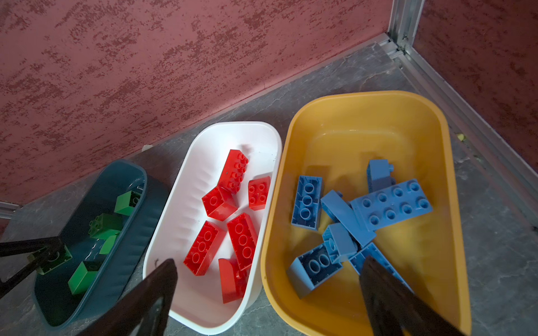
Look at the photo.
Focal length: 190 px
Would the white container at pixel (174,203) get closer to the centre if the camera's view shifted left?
Yes.
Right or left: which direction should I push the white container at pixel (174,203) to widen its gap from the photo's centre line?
Left.
